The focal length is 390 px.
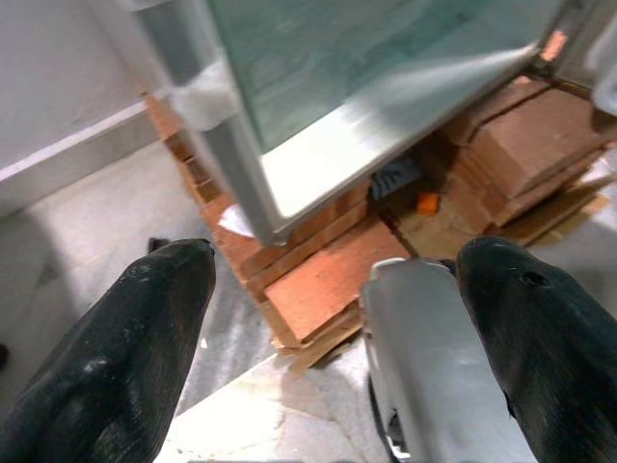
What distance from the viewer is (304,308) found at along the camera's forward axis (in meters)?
0.532

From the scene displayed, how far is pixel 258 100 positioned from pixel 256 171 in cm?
10.2

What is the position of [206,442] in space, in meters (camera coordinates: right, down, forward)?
(-0.149, 0.298, 0.547)

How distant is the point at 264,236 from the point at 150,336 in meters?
0.327

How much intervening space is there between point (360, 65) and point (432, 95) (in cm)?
9.8

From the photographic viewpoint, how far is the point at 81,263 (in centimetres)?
68.4

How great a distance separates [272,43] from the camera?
32.1 centimetres

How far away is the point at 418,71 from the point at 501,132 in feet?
0.417

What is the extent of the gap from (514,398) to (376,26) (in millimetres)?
396

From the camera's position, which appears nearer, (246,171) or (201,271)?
(201,271)

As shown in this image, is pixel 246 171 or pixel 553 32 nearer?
pixel 246 171

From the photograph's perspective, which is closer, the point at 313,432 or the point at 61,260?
the point at 313,432

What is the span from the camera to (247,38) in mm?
300

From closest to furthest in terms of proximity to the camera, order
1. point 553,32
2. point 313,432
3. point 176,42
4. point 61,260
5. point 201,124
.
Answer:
1. point 176,42
2. point 201,124
3. point 553,32
4. point 313,432
5. point 61,260

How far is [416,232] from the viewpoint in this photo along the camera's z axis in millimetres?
630

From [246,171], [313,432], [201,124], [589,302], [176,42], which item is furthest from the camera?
[313,432]

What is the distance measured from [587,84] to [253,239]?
44.6 cm

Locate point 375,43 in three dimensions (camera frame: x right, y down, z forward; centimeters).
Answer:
(6.6, -19.7, 40.9)

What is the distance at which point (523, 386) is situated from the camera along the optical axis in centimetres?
7.2

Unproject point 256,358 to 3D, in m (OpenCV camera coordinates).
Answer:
(-0.084, 0.191, 0.586)

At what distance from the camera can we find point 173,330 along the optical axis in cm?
7.2

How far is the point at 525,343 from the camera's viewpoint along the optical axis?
7.0 cm

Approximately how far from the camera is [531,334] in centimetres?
6.9
